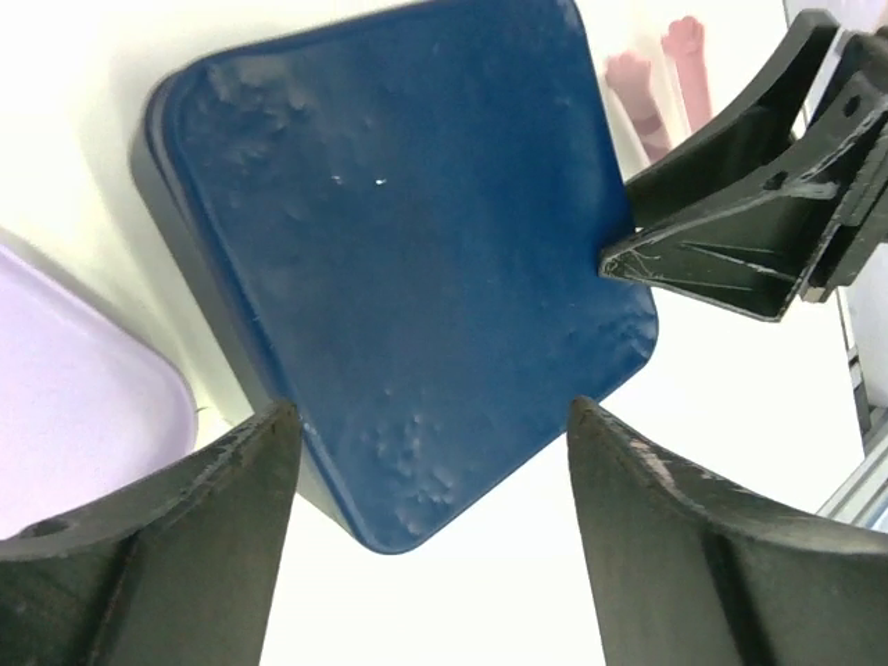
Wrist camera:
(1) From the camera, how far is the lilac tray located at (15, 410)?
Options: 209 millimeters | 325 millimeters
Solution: 209 millimeters
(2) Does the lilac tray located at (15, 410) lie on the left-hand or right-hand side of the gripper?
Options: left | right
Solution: left
